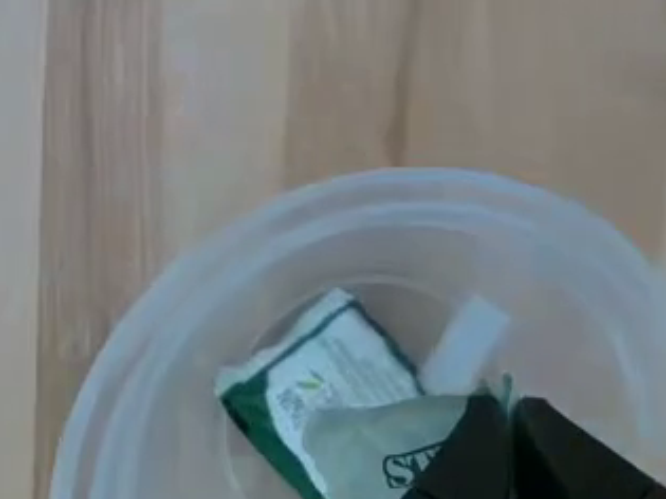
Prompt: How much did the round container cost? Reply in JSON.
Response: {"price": null, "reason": "can't tell from the photo"}

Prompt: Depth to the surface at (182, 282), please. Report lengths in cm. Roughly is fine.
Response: roughly 15 centimeters

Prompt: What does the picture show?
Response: A black gripper holds a pale green packet over a round translucent container with a green and white packet inside, on a wooden surface.

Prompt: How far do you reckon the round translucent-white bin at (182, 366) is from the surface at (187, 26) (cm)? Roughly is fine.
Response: roughly 7 centimeters

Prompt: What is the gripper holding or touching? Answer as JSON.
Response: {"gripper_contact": "a pale green packet with dark lettering"}

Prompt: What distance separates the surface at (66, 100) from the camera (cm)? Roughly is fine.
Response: roughly 14 centimeters

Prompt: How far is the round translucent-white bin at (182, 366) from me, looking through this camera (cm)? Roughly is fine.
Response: roughly 15 centimeters

